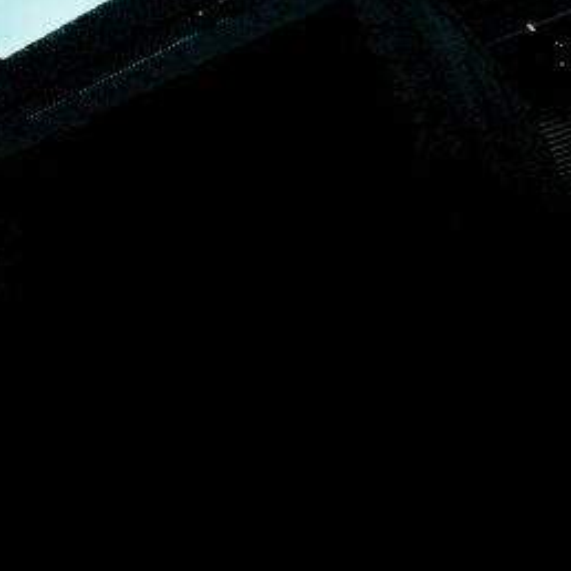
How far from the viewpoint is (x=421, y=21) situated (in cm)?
198

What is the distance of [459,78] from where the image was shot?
229cm

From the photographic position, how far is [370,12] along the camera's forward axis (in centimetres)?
195

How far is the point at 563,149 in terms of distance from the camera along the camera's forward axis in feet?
50.3

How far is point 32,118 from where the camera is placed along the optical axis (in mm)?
2395
